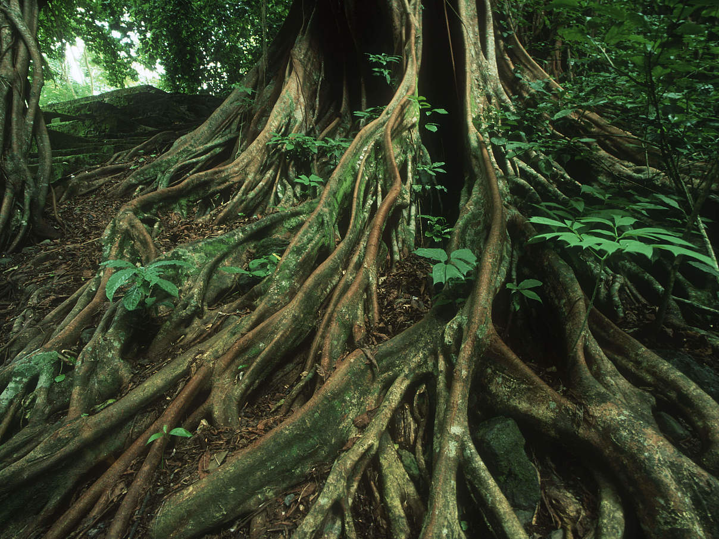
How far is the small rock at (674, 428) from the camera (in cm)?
164.6
